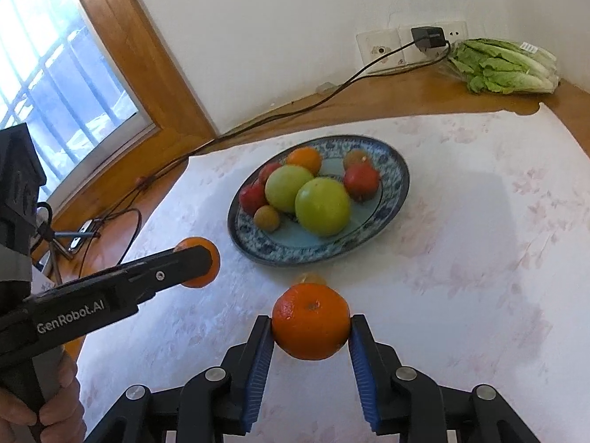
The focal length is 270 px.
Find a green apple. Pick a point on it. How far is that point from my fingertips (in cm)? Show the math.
Where the fingertips would meet: pixel (315, 328), depth ≈ 12.9 cm
Green apple: pixel (323, 204), depth ≈ 19.8 cm
Forward = object depth - fingertip depth = 19.8 - 12.9 = 6.9 cm
Right of the fingertips ≈ 0.6 cm
Down from the fingertips ≈ -7.3 cm
Distance = √(forward² + right² + down²) = √(6.9² + 0.6² + (-7.3)²) = 10.1 cm
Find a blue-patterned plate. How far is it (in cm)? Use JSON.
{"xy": [288, 246], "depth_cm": 23.0}
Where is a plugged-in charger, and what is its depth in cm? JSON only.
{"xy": [426, 36], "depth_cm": 34.6}
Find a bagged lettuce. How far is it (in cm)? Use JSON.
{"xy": [499, 66], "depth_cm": 27.7}
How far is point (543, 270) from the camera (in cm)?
14.0
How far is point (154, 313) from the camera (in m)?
0.24
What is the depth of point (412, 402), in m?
0.07
